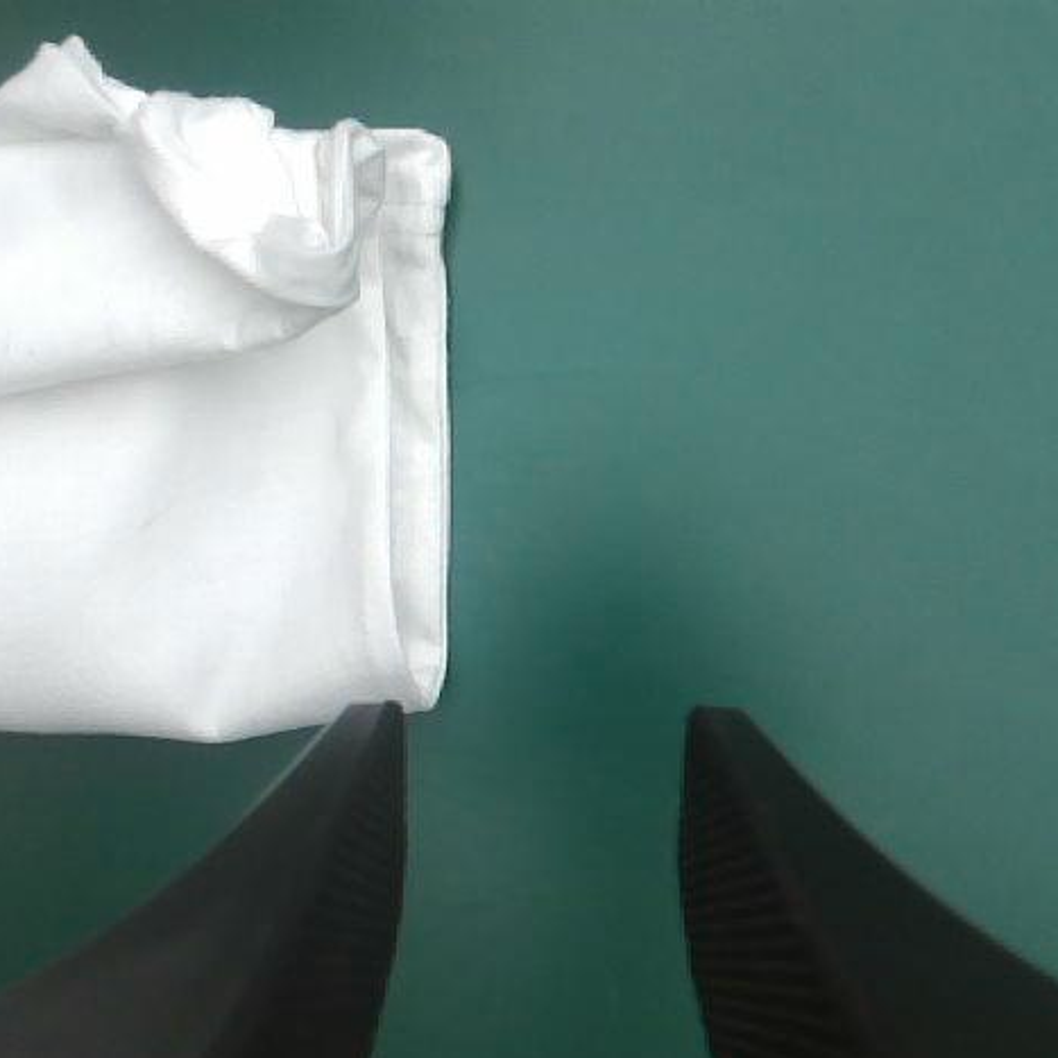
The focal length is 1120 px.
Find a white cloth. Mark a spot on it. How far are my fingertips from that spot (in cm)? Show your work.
Where the fingertips would meet: pixel (542, 785), depth ≈ 12.2 cm
White cloth: pixel (128, 329), depth ≈ 23.0 cm
Forward = object depth − fingertip depth = 23.0 − 12.2 = 10.8 cm
Right of the fingertips ≈ -8.3 cm
Down from the fingertips ≈ -6.5 cm
Distance = √(forward² + right² + down²) = √(10.8² + (-8.3)² + (-6.5)²) = 15.1 cm
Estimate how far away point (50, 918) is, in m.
0.267
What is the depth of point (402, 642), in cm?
26.3
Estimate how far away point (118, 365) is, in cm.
23.8
